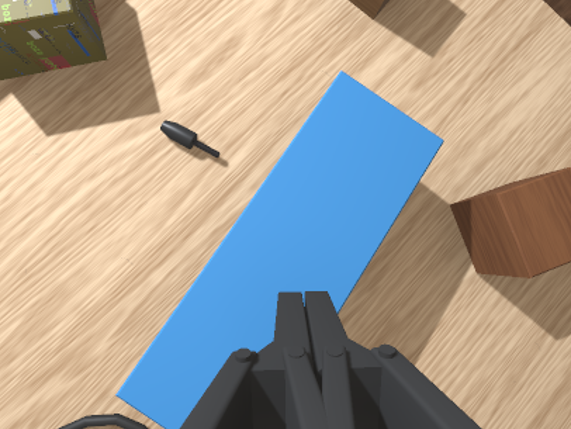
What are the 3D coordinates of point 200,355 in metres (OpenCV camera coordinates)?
(-0.038, 0.062, 0.163)

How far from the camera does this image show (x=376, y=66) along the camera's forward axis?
24.7 centimetres

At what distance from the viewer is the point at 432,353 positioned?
0.759ft

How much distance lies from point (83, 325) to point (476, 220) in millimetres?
238

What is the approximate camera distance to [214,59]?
23.6cm

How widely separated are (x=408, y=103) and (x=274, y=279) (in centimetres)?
15.7

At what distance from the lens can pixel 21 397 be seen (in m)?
0.204

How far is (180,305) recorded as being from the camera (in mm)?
165

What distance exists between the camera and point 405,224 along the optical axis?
9.38 inches

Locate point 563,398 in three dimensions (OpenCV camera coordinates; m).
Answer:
(0.175, 0.116, 0.238)

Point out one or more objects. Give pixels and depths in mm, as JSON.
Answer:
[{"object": "block", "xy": [289, 244], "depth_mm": 173}, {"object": "plug", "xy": [184, 137], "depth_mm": 218}, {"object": "box", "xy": [13, 2], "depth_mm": 178}]

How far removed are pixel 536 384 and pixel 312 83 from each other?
23.9 cm

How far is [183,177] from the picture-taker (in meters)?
0.226

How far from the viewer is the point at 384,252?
0.235 metres
